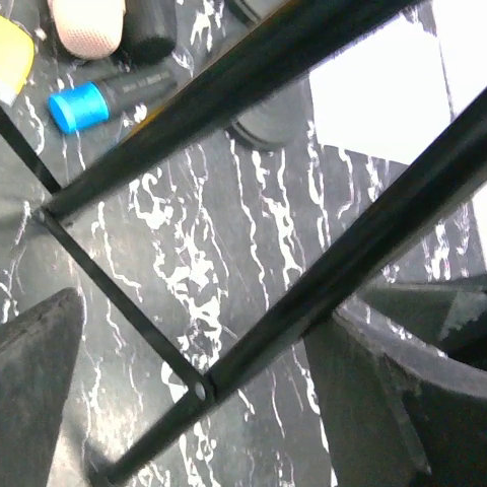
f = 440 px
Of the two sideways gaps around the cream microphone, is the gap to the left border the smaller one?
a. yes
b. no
a

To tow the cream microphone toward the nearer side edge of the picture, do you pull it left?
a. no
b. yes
b

